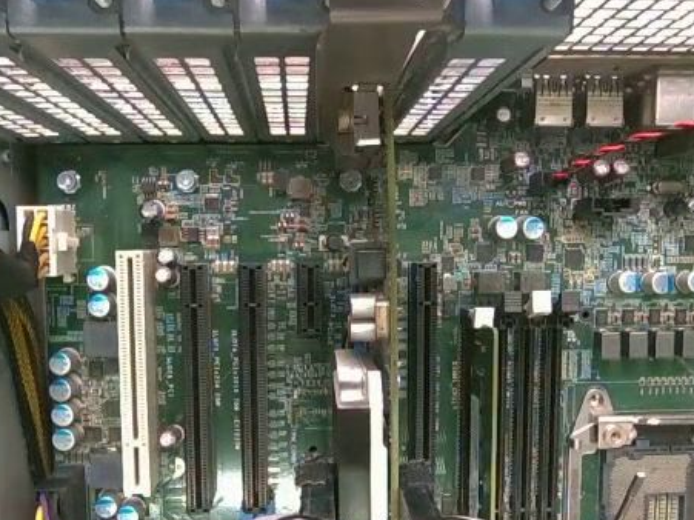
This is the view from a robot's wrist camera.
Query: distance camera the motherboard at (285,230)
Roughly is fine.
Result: Around 22 centimeters.
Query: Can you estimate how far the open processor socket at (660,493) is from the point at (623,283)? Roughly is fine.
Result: Around 8 centimeters.
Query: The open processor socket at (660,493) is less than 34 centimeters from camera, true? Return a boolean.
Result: True
